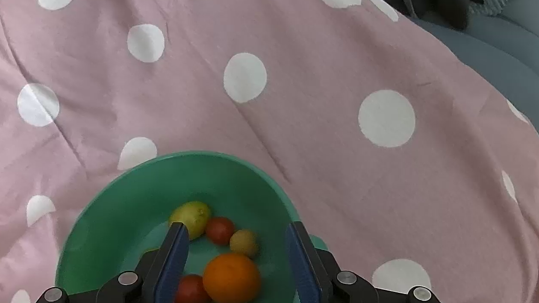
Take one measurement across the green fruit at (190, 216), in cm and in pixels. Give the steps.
Physical span ≈ 3.2 cm
Opposite edges: (178, 207), (205, 227)
Span in pixels = √((205 − 178)² + (227 − 207)²) = 34 px
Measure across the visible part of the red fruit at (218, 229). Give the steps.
Physical span ≈ 2.7 cm
Opposite edges: (213, 242), (225, 217)
Span in pixels = √((225 − 213)² + (242 − 217)²) = 28 px
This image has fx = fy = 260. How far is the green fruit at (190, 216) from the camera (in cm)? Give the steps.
Depth = focal length × physical span / span in pixels = 260 × 3.2 / 34 = 24.5 cm
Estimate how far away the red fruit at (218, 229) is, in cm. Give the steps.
Depth = focal length × physical span / span in pixels = 260 × 2.7 / 28 = 25.1 cm
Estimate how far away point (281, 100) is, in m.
0.328
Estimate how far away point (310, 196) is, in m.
0.282
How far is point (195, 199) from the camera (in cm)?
26.3
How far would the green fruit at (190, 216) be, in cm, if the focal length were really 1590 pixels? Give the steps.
Depth = focal length × physical span / span in pixels = 1590 × 3.2 / 34 = 149.6 cm
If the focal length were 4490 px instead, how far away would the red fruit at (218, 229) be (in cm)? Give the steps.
Depth = focal length × physical span / span in pixels = 4490 × 2.7 / 28 = 433.0 cm
